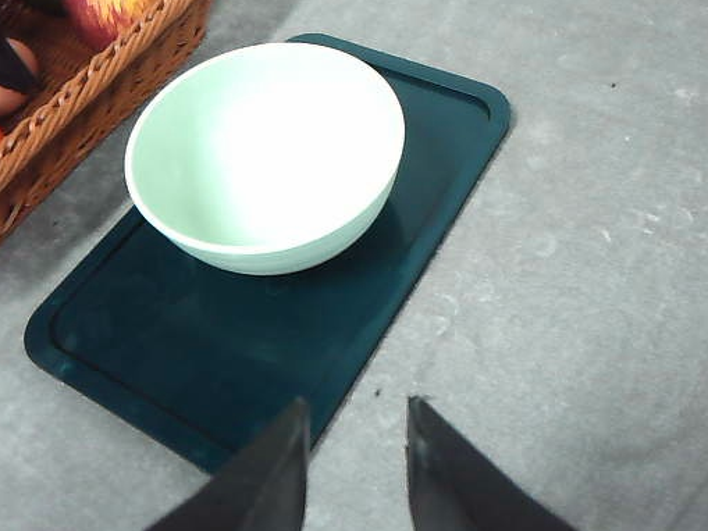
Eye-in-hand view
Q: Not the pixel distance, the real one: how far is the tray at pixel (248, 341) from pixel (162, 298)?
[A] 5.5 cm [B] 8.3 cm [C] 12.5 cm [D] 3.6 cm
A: [A] 5.5 cm
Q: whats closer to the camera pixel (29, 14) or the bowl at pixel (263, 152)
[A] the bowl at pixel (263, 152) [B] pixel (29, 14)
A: [A] the bowl at pixel (263, 152)
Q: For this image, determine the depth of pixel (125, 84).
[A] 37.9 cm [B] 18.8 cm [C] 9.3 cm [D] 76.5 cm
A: [A] 37.9 cm
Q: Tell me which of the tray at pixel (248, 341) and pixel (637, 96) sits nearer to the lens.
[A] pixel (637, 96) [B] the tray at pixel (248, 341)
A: [B] the tray at pixel (248, 341)
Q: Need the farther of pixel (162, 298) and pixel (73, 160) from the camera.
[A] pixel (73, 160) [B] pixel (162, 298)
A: [A] pixel (73, 160)
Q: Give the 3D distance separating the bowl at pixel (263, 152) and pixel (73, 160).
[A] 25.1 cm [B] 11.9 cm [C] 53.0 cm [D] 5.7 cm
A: [B] 11.9 cm
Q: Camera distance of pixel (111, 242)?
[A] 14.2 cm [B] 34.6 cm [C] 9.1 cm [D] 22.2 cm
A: [B] 34.6 cm
